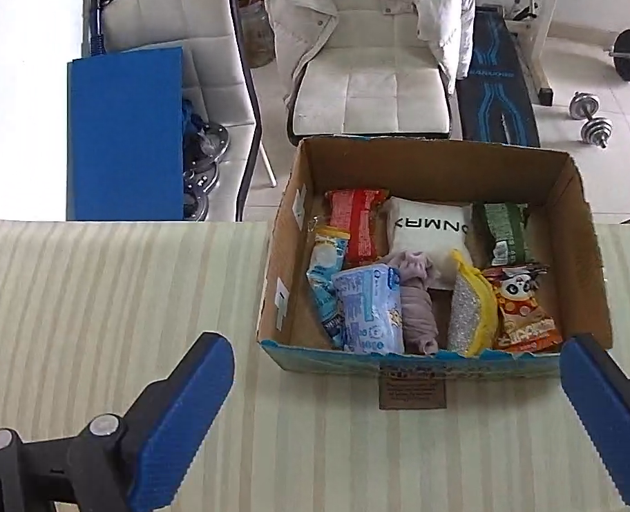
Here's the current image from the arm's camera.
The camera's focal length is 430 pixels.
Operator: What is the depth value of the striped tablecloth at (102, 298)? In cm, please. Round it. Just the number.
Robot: 56
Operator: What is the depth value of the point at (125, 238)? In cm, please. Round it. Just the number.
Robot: 61
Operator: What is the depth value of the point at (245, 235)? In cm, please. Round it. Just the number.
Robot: 58
